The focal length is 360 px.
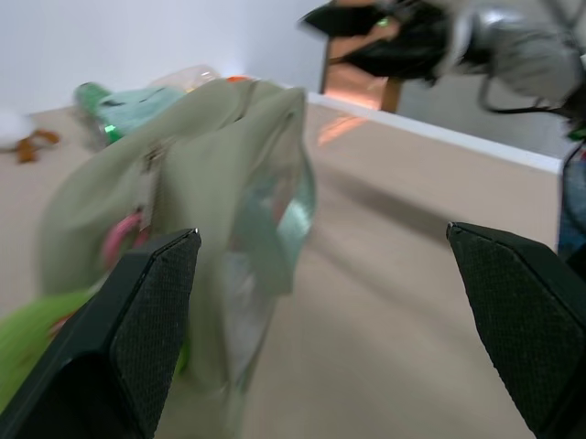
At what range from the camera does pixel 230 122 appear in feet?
0.675

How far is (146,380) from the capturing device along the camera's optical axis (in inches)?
2.64

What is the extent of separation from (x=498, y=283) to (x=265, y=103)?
0.536ft

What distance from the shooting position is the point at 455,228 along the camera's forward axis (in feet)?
0.325

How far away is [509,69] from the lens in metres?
0.309

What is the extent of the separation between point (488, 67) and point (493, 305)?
0.315 m

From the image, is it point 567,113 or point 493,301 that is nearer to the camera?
point 493,301

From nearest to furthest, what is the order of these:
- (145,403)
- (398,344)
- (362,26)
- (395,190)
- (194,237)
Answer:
(145,403) → (194,237) → (398,344) → (362,26) → (395,190)

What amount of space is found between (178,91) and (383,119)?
0.430 metres

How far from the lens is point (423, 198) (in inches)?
18.62

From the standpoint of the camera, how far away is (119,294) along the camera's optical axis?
0.213ft

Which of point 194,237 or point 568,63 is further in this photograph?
point 568,63

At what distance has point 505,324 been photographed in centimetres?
7.5

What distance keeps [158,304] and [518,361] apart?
7.3cm

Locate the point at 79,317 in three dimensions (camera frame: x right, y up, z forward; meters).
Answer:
(-0.037, -0.017, 0.062)

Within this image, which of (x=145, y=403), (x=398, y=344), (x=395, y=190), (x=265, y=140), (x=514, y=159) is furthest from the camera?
(x=514, y=159)

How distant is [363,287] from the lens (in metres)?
0.319

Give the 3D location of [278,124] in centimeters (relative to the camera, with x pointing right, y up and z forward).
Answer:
(-0.8, 5.2, 19.9)

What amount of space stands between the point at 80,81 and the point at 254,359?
2.072 ft

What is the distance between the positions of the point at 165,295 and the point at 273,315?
0.698 ft

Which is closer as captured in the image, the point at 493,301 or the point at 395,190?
the point at 493,301

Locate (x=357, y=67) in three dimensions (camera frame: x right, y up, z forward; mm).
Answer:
(51, 122, 289)

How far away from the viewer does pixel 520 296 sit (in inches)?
2.77
